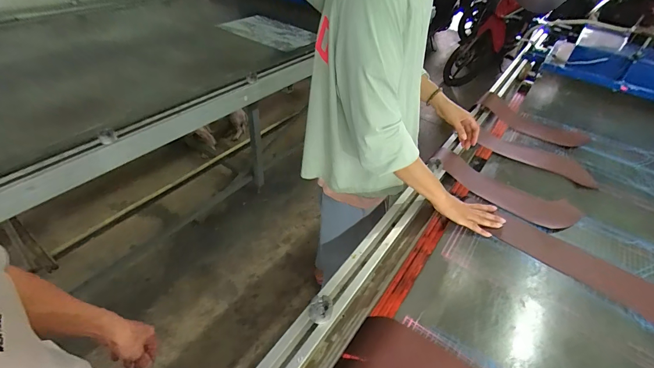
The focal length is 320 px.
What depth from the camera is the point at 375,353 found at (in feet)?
1.665

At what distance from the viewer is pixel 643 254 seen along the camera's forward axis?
68.5 centimetres

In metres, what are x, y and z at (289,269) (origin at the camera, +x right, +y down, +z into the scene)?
(-0.161, 0.367, 1.387)

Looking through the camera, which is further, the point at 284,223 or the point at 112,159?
the point at 284,223

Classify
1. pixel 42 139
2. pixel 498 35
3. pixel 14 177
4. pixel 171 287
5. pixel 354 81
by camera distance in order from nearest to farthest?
pixel 354 81
pixel 14 177
pixel 42 139
pixel 171 287
pixel 498 35

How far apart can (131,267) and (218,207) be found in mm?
453

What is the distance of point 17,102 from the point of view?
97.2cm

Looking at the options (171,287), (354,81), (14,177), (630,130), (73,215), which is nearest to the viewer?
(354,81)

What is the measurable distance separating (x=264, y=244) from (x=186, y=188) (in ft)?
1.866

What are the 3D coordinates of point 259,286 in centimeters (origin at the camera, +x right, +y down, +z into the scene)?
(-28.0, 42.8, 135.0)

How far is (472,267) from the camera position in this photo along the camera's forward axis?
639 mm

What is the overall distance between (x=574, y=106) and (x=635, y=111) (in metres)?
0.173

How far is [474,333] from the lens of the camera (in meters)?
0.547

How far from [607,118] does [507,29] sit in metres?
1.395

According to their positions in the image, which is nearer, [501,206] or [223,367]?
[501,206]

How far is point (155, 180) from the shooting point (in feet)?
5.452

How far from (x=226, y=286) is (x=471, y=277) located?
1.021 metres

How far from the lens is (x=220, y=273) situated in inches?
54.05

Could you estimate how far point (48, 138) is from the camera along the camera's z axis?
0.841 meters

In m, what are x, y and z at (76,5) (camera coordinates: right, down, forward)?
(-1.367, -0.974, 1.770)

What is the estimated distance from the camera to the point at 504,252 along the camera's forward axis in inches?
26.47

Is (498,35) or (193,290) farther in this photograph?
(498,35)

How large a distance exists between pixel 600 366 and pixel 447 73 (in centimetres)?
224.7
